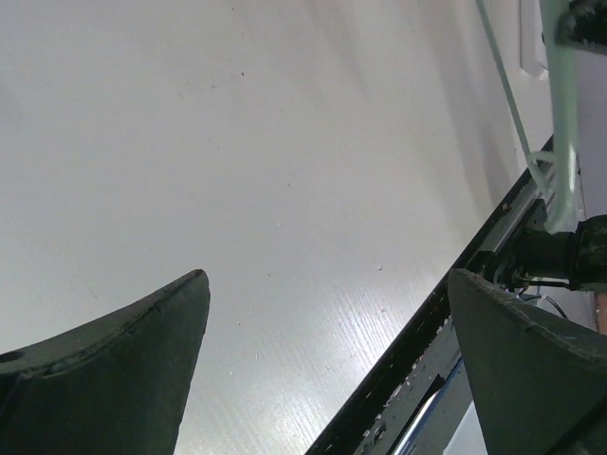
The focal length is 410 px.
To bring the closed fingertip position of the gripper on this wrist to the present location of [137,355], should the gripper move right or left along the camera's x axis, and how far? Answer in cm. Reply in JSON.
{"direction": "left", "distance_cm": 4.8}

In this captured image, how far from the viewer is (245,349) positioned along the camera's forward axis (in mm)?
269

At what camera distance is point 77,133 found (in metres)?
0.205

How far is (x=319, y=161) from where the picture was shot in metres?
0.308

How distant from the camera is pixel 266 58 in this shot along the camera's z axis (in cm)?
27.5

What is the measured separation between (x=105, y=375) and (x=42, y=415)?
18 mm

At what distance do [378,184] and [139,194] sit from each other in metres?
0.202

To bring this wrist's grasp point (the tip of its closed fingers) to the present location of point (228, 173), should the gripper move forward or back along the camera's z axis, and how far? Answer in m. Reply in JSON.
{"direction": "forward", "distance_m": 0.109}

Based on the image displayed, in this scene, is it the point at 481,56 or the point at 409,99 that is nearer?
the point at 409,99

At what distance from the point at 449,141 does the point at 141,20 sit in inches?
12.49

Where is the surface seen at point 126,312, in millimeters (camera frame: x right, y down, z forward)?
(-44, 21, 106)

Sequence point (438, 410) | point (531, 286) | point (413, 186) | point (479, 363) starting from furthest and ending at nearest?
point (531, 286) > point (438, 410) > point (413, 186) > point (479, 363)

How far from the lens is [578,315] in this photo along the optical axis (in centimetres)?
73.4

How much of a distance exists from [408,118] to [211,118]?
0.204 meters

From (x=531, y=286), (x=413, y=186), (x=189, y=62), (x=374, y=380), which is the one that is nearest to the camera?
(x=189, y=62)

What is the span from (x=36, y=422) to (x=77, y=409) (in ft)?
0.033

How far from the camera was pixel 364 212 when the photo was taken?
13.47 inches

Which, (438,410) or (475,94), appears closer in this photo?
(438,410)

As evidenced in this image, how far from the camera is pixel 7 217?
0.619 ft

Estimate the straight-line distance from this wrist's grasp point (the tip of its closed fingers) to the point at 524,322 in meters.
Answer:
0.072

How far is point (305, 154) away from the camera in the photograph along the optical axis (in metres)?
0.299

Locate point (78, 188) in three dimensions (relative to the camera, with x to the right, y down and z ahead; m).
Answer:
(-0.109, -0.019, 0.206)

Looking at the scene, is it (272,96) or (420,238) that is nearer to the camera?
(272,96)

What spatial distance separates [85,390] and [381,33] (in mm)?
355

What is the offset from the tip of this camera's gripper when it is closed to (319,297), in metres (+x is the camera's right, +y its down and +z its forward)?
(0.003, 0.035, 0.162)

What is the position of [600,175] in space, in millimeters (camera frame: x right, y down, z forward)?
(548, -95, 707)

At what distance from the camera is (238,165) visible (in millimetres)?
263
